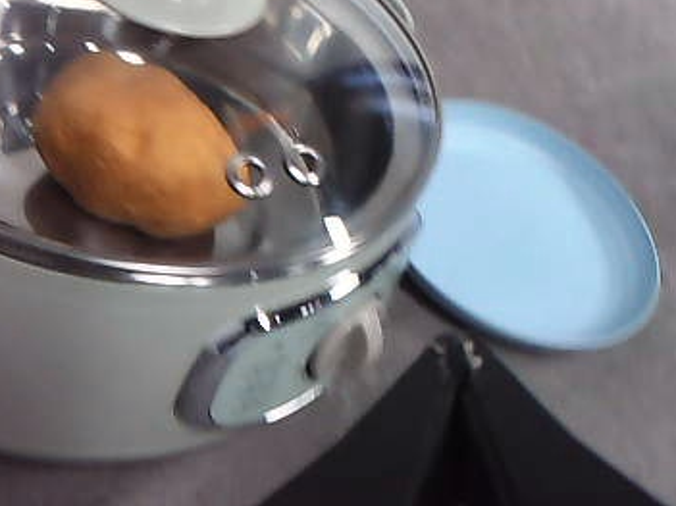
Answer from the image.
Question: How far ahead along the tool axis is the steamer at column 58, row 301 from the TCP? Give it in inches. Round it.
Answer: The approach-axis offset between the TCP and the steamer at column 58, row 301 is 5in.

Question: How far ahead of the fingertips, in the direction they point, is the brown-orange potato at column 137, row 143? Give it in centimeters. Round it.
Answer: The approach depth from the fingertips to the brown-orange potato at column 137, row 143 is about 21cm.

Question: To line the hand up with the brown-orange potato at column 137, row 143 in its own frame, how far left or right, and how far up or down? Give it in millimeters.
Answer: The alignment correction needed for the brown-orange potato at column 137, row 143 in the gripper's own frame is 126mm left and 33mm down.

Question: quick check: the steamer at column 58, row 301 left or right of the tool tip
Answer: Measured against the claw, the steamer at column 58, row 301 lies left.

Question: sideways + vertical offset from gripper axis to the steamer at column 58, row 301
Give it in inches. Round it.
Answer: The alignment correction needed for the steamer at column 58, row 301 in the gripper frame is 5in left and 2in down.

